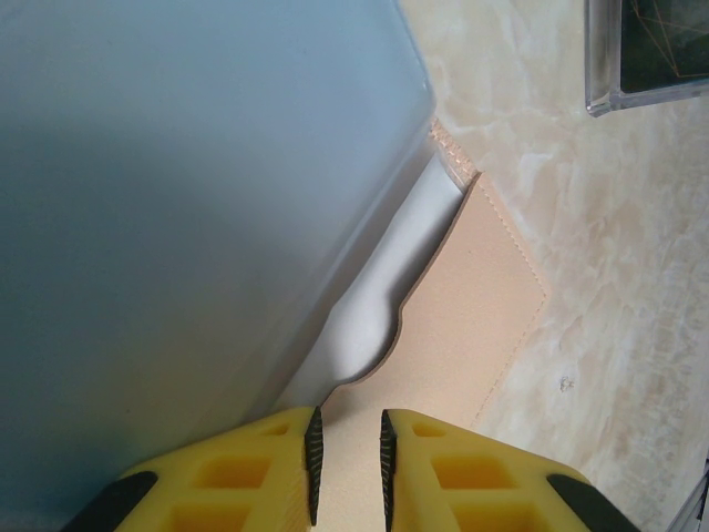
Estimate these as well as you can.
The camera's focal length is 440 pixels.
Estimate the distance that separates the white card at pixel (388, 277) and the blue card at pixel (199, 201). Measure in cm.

5.0

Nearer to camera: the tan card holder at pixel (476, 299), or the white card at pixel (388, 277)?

white card

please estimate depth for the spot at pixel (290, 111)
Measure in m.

0.082

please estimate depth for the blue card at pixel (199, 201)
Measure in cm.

7.4

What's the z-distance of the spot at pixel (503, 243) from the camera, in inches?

5.4

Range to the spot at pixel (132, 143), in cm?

6.5

